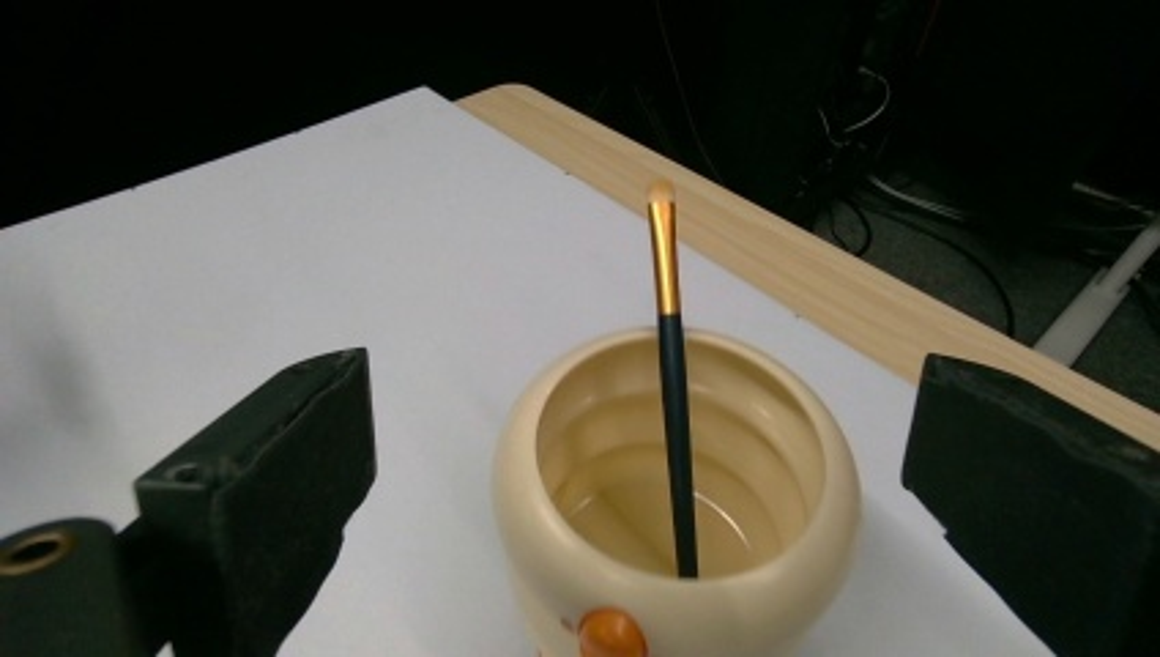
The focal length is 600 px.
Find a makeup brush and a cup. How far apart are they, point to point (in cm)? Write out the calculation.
Makeup brush: pixel (663, 206), depth ≈ 17.7 cm
Cup: pixel (605, 600), depth ≈ 13.8 cm
Difference across the image ≈ 10.1 cm
Depth difference = 17.7 − 13.8 = 3.9 cm
Straight-line distance = √(difference across the image² + depth difference²) = √(10.1² + 3.9²) = 10.8 cm
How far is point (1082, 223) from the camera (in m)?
1.366
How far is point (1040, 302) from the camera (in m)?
1.275
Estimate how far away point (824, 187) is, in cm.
141.1
